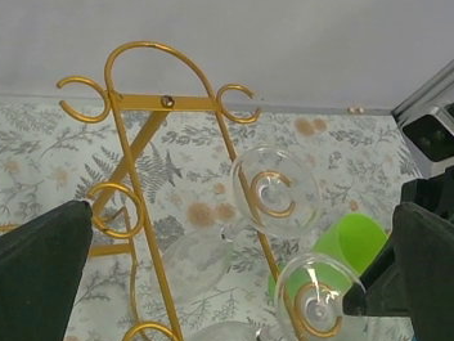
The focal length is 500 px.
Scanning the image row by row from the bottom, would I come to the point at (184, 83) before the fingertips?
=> no
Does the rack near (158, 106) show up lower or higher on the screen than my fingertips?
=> higher
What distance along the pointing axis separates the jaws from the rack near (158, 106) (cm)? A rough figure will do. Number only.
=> 15
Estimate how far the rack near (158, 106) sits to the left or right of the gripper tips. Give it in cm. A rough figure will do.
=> left: 6
